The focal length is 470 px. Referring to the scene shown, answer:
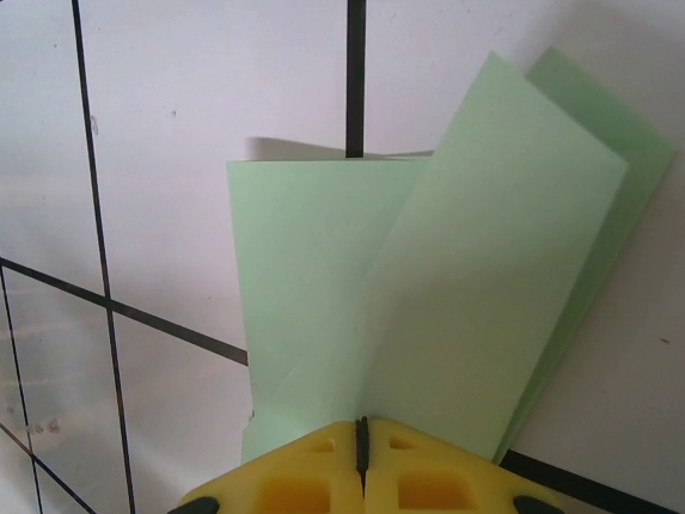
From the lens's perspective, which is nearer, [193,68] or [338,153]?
[338,153]

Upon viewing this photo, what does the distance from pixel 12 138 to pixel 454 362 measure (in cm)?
18.7

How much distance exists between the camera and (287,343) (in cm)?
10.3

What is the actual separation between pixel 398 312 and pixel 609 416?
0.036 meters

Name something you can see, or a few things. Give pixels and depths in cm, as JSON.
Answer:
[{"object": "sheet", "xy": [450, 304], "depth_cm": 7.7}]

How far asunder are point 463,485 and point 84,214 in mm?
142

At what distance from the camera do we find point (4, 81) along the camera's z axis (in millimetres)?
177

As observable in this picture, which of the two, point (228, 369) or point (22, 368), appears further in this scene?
point (22, 368)

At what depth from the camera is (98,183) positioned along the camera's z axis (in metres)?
0.146

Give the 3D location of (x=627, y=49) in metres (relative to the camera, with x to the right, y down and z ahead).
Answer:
(0.035, -0.025, 0.057)

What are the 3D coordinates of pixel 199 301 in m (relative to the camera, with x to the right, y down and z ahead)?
(-0.037, 0.012, 0.123)

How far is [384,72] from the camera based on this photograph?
79 millimetres

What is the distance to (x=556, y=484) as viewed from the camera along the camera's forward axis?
7.1 centimetres

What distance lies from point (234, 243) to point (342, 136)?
3.8 centimetres

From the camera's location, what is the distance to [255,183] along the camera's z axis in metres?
0.101

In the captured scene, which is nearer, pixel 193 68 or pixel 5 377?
pixel 193 68

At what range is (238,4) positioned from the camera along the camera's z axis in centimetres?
9.7

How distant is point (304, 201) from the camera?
9.3 centimetres
